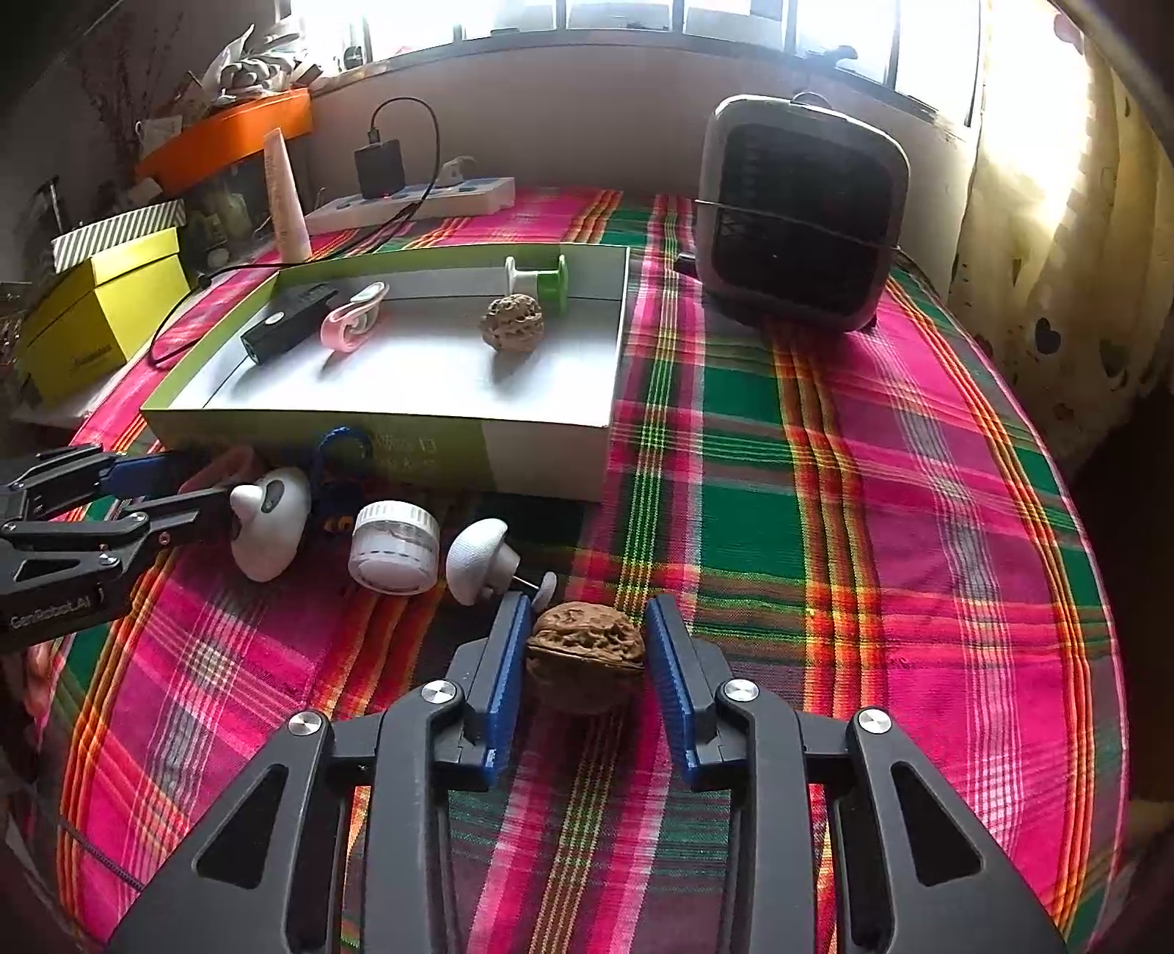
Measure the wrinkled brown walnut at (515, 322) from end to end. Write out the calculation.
Actual size ≈ 2.8 cm
Edges: (480, 322), (543, 322)
Apparent size = 543 − 480 = 63 px
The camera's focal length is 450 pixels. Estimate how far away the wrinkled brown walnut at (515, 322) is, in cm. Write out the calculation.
Distance from the camera = focal length × actual size ÷ apparent size = 450 × 2.8 ÷ 63 = 20.0 cm
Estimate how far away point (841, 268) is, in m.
0.19
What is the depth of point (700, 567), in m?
0.14
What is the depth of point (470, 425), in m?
0.13
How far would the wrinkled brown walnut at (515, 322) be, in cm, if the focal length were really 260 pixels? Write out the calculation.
Distance from the camera = focal length × actual size ÷ apparent size = 260 × 2.8 ÷ 63 = 11.6 cm
